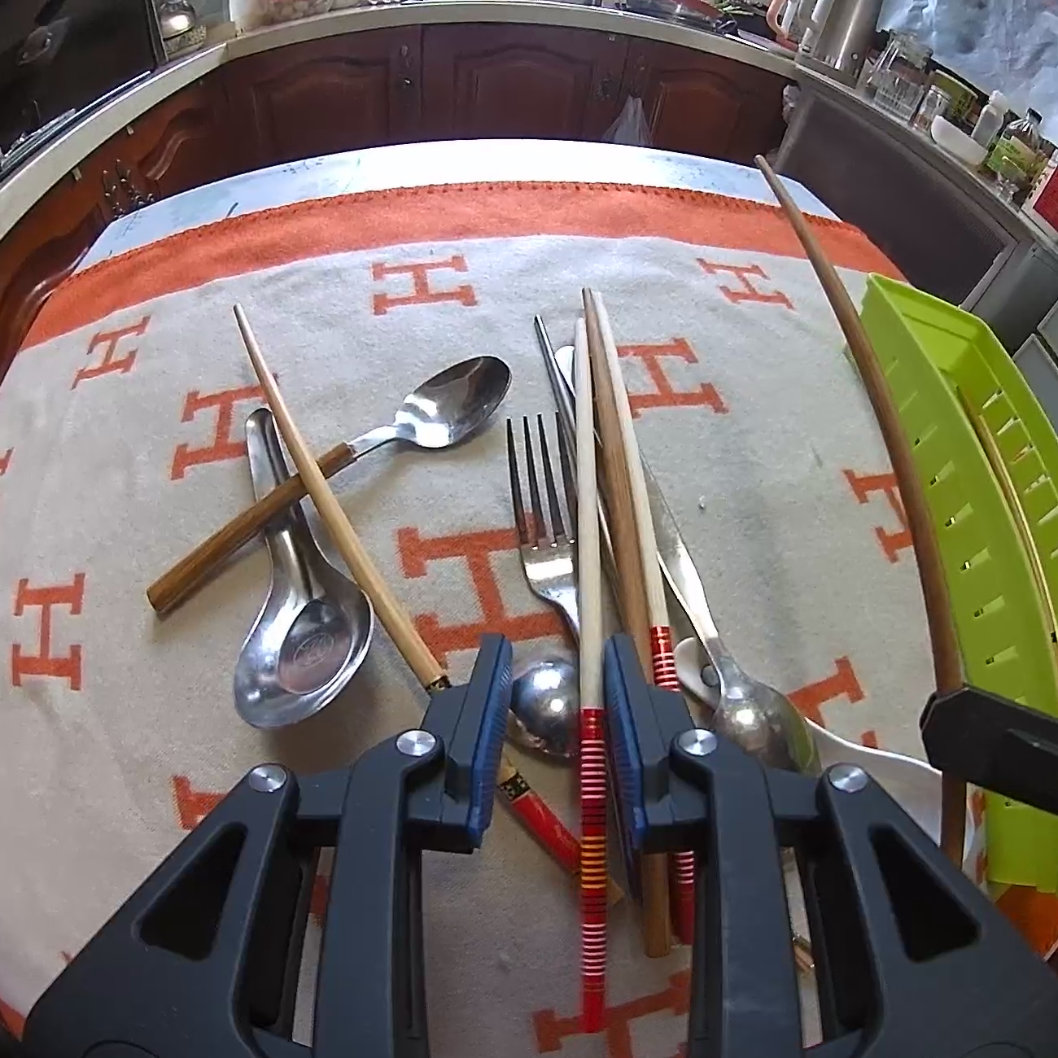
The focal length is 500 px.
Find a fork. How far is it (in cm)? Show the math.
Location: (548, 553)
Endpoints: (517, 531), (575, 525)
Size in pixels = sqrt((575 - 517)^2 + (531 - 525)^2) = 58 px
Real size: about 1.8 cm
Distance from the camera = focal length * real size / size in pixels = 500 * 1.8 / 58 = 15.5 cm
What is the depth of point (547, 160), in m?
0.31
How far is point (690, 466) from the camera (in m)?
0.18
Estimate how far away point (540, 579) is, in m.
0.15
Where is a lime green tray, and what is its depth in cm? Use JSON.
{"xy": [946, 365], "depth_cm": 24.4}
